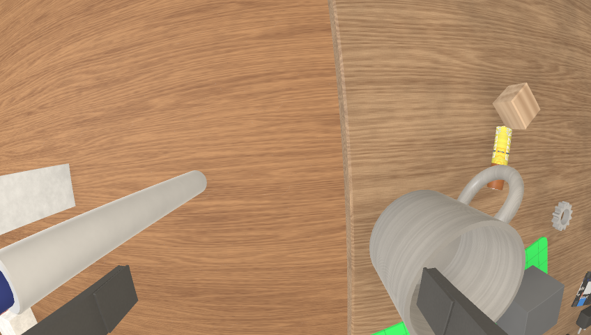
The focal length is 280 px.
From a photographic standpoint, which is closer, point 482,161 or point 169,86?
point 482,161

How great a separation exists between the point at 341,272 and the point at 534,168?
3.130 ft

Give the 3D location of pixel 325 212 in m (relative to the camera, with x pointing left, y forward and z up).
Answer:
(-0.109, 1.018, -0.166)

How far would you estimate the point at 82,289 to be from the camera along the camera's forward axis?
1.095 metres

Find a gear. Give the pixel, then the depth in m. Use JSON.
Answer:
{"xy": [565, 217], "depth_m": 0.192}

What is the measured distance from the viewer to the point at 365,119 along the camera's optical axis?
0.619 ft

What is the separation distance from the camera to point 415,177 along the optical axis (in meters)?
0.193

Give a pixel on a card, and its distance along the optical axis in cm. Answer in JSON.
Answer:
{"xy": [583, 292], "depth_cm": 20.9}

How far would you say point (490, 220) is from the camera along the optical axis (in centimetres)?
11.5

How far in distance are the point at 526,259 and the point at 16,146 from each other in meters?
1.979

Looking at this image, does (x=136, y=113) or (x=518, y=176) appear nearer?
(x=518, y=176)

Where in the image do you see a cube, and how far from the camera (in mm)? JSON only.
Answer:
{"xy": [516, 106], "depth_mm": 159}

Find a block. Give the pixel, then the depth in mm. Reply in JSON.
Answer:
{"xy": [533, 305], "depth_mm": 155}

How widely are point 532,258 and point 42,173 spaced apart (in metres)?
1.446

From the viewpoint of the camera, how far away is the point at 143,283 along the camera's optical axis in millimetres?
1073

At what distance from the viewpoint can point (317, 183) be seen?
1.005 metres

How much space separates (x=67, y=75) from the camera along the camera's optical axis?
0.959 m

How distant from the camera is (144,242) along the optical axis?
1.047 metres

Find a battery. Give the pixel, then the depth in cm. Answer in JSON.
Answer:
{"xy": [500, 153], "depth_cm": 17.8}

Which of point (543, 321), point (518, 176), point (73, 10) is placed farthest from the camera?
point (73, 10)

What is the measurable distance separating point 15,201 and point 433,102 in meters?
1.267

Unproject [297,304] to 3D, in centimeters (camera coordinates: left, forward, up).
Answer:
(-0.7, 107.0, -57.1)

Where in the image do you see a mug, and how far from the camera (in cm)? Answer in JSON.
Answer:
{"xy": [464, 260], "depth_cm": 18.2}
